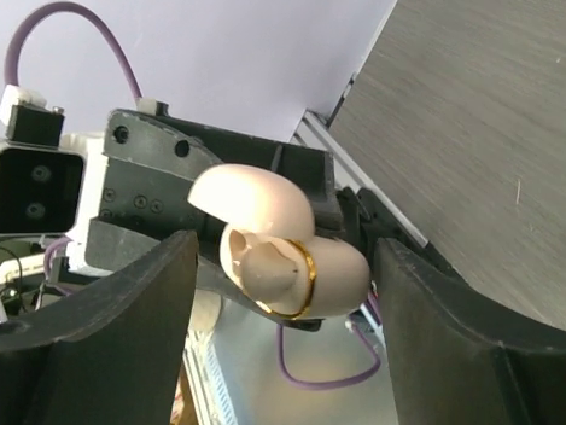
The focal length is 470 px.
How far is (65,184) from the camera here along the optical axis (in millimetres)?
230

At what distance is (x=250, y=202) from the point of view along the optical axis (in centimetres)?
12.5

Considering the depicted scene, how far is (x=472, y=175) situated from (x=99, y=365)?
0.461m

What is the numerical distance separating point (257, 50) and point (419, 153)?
0.288 m

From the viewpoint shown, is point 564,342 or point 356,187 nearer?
point 564,342

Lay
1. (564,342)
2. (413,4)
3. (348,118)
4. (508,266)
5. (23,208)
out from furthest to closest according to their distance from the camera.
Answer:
(348,118), (413,4), (508,266), (23,208), (564,342)

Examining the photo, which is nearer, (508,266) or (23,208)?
(23,208)

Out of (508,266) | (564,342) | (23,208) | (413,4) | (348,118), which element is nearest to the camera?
(564,342)

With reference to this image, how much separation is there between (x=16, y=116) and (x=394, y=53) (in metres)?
0.504

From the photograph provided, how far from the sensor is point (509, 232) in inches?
17.07

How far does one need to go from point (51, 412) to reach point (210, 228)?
0.505 feet

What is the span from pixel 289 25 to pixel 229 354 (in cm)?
55.9

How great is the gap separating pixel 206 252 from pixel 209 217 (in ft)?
0.121

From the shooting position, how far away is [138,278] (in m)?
0.105

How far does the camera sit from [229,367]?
84.6cm

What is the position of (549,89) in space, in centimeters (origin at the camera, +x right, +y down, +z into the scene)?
(24.3, -11.2, 41.8)

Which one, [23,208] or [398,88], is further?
[398,88]

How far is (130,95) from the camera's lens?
64.0 cm

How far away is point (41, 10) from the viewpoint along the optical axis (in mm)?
298

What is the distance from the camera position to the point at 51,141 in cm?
23.0

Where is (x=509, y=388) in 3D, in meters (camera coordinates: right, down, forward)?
(0.029, 0.022, 0.060)

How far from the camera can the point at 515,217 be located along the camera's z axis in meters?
0.430

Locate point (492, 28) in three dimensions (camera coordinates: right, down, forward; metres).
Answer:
(0.221, -0.193, 0.481)
